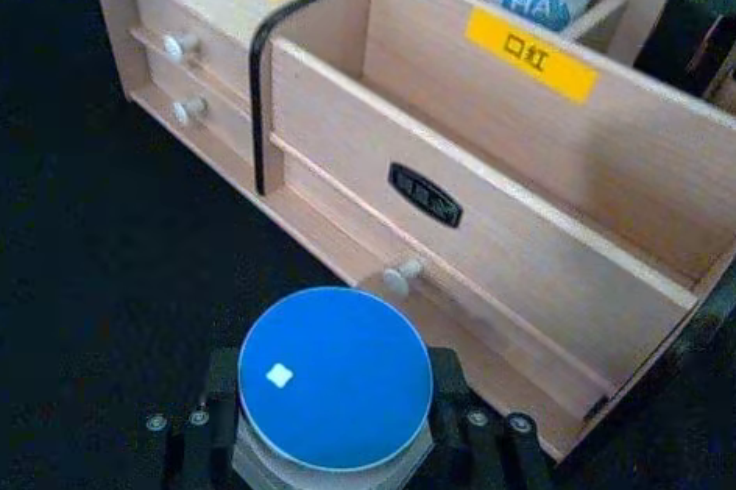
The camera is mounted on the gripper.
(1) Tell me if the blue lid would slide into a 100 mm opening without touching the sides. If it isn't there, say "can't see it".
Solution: Yes.
